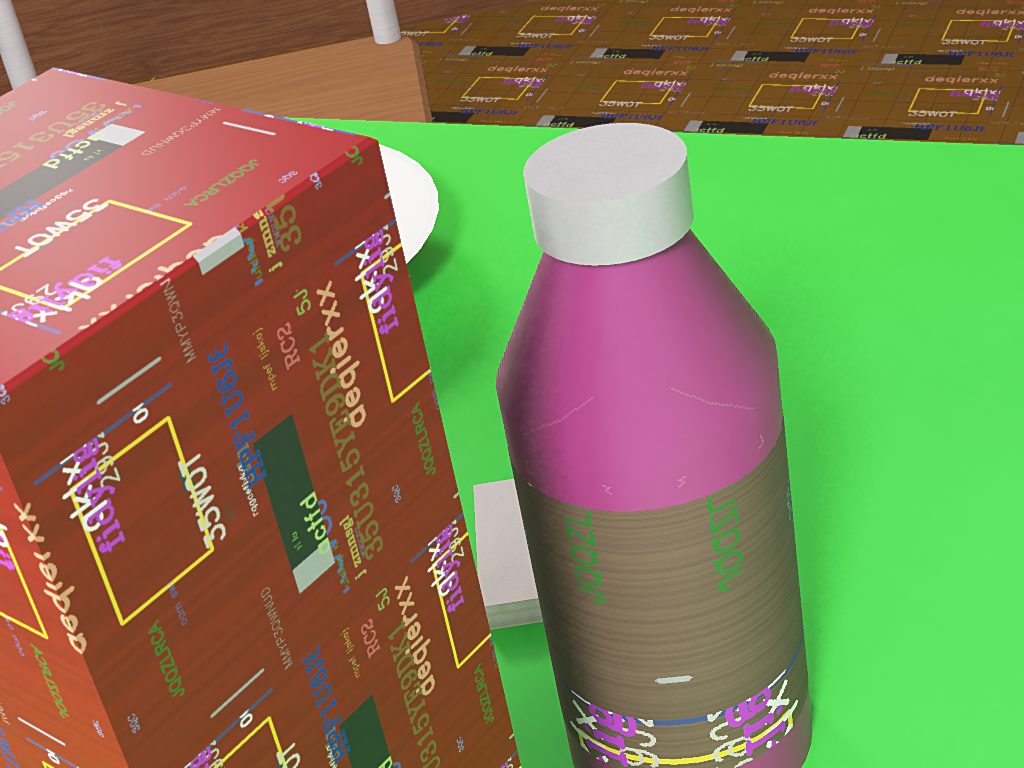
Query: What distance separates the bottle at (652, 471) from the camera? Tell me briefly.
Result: Estimated at 0.326m.
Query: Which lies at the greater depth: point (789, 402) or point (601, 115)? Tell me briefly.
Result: Point (601, 115), it's more distant.
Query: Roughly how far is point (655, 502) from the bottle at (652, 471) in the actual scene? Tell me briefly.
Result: I'd say 0.007m.
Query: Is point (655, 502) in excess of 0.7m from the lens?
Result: no
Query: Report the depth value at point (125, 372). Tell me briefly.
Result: Depth: 0.214m.
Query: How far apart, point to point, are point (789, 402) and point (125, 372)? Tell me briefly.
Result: They're about 0.313m apart.
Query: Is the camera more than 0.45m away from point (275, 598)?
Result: no
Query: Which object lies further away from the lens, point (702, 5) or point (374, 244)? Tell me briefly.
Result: Point (702, 5), by depth.
